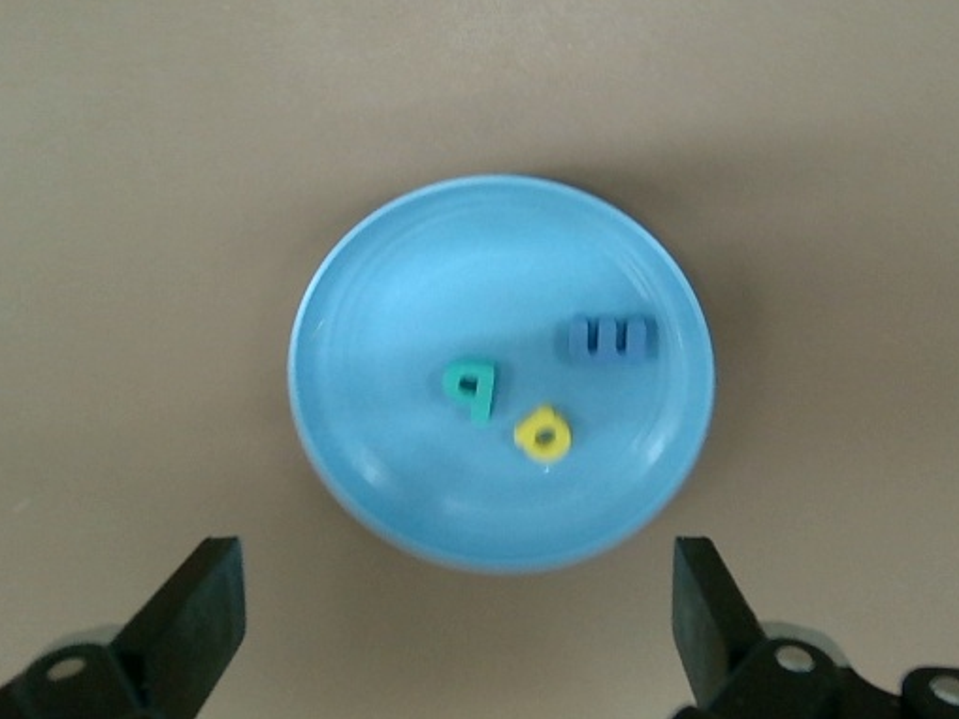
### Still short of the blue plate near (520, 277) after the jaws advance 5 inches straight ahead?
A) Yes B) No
A

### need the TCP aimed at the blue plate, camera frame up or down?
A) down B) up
B

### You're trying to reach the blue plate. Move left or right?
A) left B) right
B

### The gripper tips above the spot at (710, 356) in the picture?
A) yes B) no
B

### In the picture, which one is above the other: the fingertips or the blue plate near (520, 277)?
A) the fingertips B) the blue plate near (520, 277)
B

